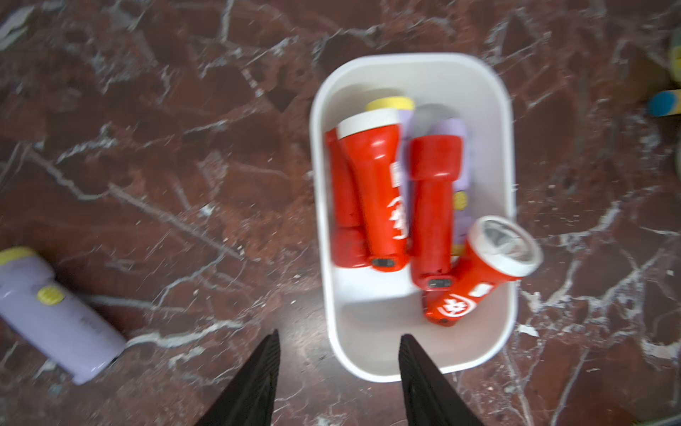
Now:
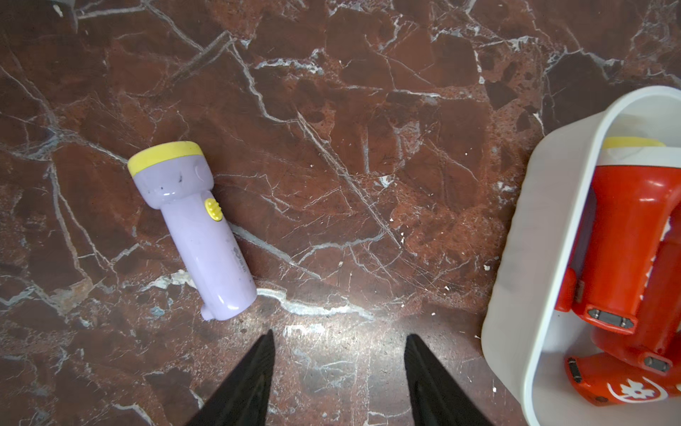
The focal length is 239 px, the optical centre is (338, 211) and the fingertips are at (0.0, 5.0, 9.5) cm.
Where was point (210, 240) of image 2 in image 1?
[52, 322]
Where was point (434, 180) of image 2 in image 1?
[250, 192]
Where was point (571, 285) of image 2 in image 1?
[362, 244]
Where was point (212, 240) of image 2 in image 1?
[55, 320]
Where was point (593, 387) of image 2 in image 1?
[434, 313]
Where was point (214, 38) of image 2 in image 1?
[11, 152]
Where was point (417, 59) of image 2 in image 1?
[195, 98]
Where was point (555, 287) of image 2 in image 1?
[324, 253]
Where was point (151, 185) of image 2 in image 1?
out of view
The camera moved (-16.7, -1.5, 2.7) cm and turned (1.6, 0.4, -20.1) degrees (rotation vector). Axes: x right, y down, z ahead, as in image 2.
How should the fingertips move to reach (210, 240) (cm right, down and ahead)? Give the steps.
In image 1: (52, 322)
Lens distortion: small
Without the rotation = (52, 322) rotated by (-1.6, -0.4, 20.1) degrees = (23, 223)
Disparity in x = 23 - 210 = -187 px
Pixels from centre = 23 - 338 = -315 px
Depth = (focal length * move right - pixels from centre * move ahead) / disparity = (239 * (-16.7) - (-315) * 2.7) / (-187) = (-3991.3 - (-850.5)) / (-187) = -3140.8 / (-187) = 16.8 cm
Right of the camera = (x - centre x) * depth / focal length = (210 - 338) * 16.8 / 239 = -9.0 cm
Down from the camera = (y - centre y) * depth / focal length = (240 - 211) * 16.8 / 239 = 2.0 cm
Offset = (right, down, depth) - fingertips = (-9.0, 2.0, 16.8) - (0.0, 5.0, 9.5) = (-9.0, -3.0, 7.3) cm
If I closed now, would that point be between the fingertips? no
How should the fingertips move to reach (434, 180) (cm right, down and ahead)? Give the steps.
In image 1: (250, 192)
Lens distortion: small
Without the rotation = (250, 192) rotated by (-1.6, -0.4, 20.1) degrees = (259, 169)
Disparity in x = 259 - 434 = -175 px
Pixels from centre = 259 - 338 = -79 px
Depth = (focal length * move right - pixels from centre * move ahead) / disparity = (239 * (-16.7) - (-79) * 2.7) / (-175) = (-3991.3 - (-213.3)) / (-175) = -3778 / (-175) = 21.6 cm
Right of the camera = (x - centre x) * depth / focal length = (434 - 338) * 21.6 / 239 = 8.7 cm
Down from the camera = (y - centre y) * depth / focal length = (180 - 211) * 21.6 / 239 = -2.8 cm
Offset = (right, down, depth) - fingertips = (8.7, -2.8, 21.6) - (0.0, 5.0, 9.5) = (8.7, -7.8, 12.1) cm
If I closed now, would that point be between the fingertips? no
